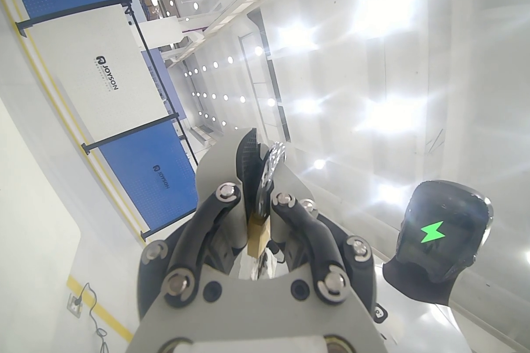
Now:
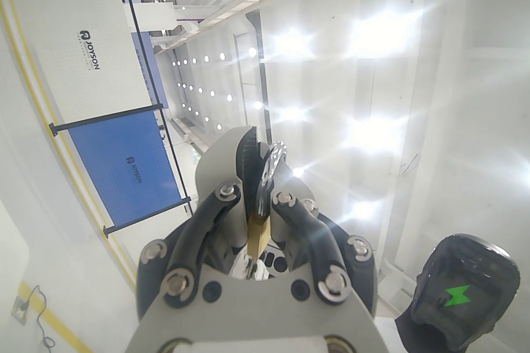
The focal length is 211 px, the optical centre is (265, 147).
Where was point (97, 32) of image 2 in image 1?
[111, 56]
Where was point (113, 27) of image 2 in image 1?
[125, 48]
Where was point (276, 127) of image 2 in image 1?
[292, 121]
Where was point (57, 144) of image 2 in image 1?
[91, 161]
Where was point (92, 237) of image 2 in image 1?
[131, 241]
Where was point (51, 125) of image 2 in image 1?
[83, 145]
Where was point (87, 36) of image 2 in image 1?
[103, 61]
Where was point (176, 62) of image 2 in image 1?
[187, 73]
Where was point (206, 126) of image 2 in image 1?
[224, 130]
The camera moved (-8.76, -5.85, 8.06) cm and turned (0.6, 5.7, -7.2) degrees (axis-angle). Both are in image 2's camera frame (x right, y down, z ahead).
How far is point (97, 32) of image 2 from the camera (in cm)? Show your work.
Match in image 1: (111, 56)
Lens distortion: too large to triangulate
Estimated depth ≈ 210.4 cm
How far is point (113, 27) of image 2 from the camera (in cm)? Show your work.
Match in image 1: (125, 48)
Lens distortion: too large to triangulate
Estimated depth ≈ 215.4 cm
